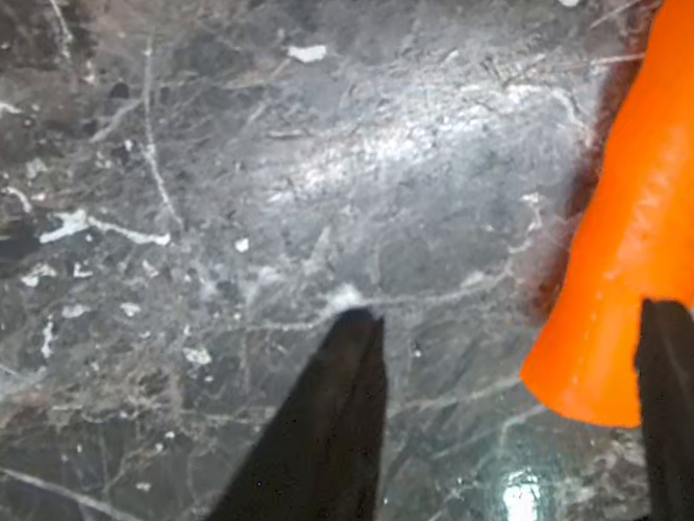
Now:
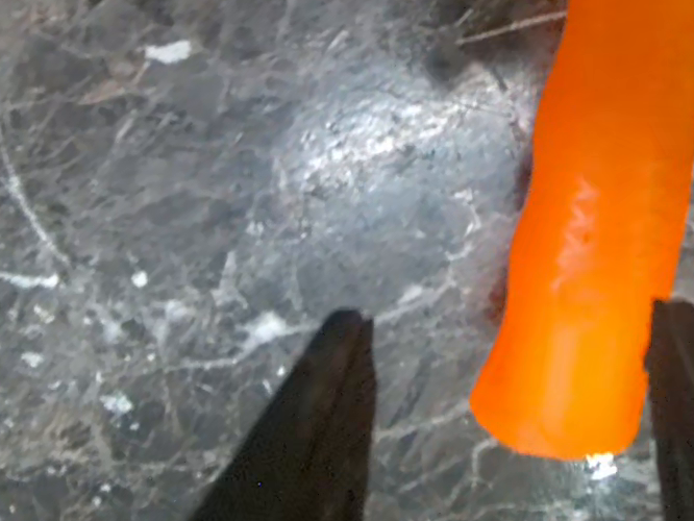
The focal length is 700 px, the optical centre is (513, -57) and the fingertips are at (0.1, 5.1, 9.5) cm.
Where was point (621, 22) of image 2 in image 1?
[687, 72]
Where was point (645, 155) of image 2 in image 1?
out of view
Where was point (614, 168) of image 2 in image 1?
[671, 186]
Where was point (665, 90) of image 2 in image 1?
out of view
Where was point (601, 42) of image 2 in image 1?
[669, 85]
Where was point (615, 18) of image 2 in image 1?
[682, 68]
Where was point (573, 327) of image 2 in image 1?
[623, 312]
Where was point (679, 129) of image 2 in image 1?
out of view
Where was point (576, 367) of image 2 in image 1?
[620, 347]
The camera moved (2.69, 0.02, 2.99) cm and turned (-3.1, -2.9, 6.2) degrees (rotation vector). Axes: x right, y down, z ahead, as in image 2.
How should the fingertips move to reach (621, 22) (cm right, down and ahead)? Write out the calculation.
Match in image 1: (687, 72)
Lens distortion: small
Without the rotation = (687, 72) rotated by (3.1, 2.9, -6.2) degrees = (735, 13)
Disparity in x = 735 - 621 = 114 px
Pixels from centre = 735 - 513 = 222 px
Depth = (focal length * move right - pixels from centre * move ahead) / disparity = (700 * 2.69 - 222 * 2.99) / 114 = (1883 - 663.78) / 114 = 1219.22 / 114 = 10.7 cm
Right of the camera = (x - centre x) * depth / focal length = (621 - 513) * 10.7 / 700 = 1.7 cm
Down from the camera = (y - centre y) * depth / focal length = (22 - (-57)) * 10.7 / 700 = 1.2 cm
From the fingertips = (right, down, depth) - fingertips = (1.7, 1.2, 10.7) - (0.1, 5.1, 9.5) = (1.6, -3.9, 1.2) cm
Between the fingers? no
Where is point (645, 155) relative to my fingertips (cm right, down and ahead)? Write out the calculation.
Match in image 1: out of view, so can't triangulate
Depth ≈ 10.8 cm
Right of the camera ≈ 2.0 cm
Down from the camera ≈ 3.1 cm
From the fingertips = (right, down, depth) - fingertips = (2.0, 3.1, 10.8) - (0.1, 5.1, 9.5) = (1.9, -2.0, 1.3) cm
Between the fingers? no
